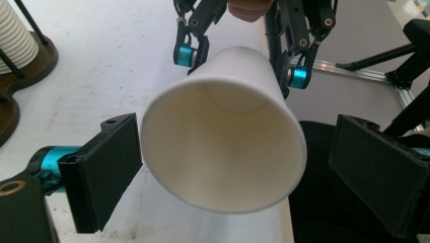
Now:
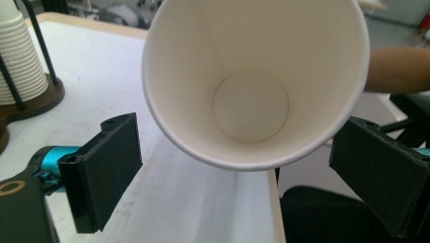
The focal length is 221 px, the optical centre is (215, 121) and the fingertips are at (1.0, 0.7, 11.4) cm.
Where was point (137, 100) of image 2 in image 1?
[134, 54]
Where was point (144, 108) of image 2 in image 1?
[143, 63]
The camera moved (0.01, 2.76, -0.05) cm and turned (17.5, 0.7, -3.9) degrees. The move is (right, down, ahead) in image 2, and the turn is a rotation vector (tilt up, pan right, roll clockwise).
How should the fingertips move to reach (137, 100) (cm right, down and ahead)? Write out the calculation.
Same point in image 1: (134, 54)
Lens distortion: small
Without the rotation = (134, 54) rotated by (-17.5, -0.7, 3.9) degrees = (137, 118)
Parallax in y = 118 - 100 = 18 px
Pixels from centre = 118 - 121 = -3 px
Depth = (focal length · move down - pixels from centre · move ahead) / parallax = (221 · 2.76 - (-3) · (-0.05)) / 18 = (609.96 - 0.15) / 18 = 609.81 / 18 = 33.9 cm
Right of the camera = (x - centre x) · depth / focal length = (137 - 215) · 33.9 / 221 = -12.0 cm
Down from the camera = (y - centre y) · depth / focal length = (100 - 121) · 33.9 / 221 = -3.2 cm
Offset = (right, down, depth) - fingertips = (-12.0, -3.2, 33.9) - (1.0, 0.7, 11.4) = (-13.0, -3.9, 22.5) cm
Would closing now pinch that exact spot? no
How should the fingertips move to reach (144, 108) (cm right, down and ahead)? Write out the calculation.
Same point in image 1: (143, 63)
Lens distortion: small
Without the rotation = (143, 63) rotated by (-17.5, -0.7, 3.9) degrees = (144, 127)
Parallax in y = 127 - 108 = 19 px
Pixels from centre = 127 - 121 = 6 px
Depth = (focal length · move down - pixels from centre · move ahead) / parallax = (221 · 2.76 - 6 · (-0.05)) / 19 = (609.96 - (-0.3)) / 19 = 610.26 / 19 = 32.1 cm
Right of the camera = (x - centre x) · depth / focal length = (144 - 215) · 32.1 / 221 = -10.3 cm
Down from the camera = (y - centre y) · depth / focal length = (108 - 121) · 32.1 / 221 = -1.9 cm
Offset = (right, down, depth) - fingertips = (-10.3, -1.9, 32.1) - (1.0, 0.7, 11.4) = (-11.3, -2.6, 20.7) cm
Would closing now pinch that exact spot? no
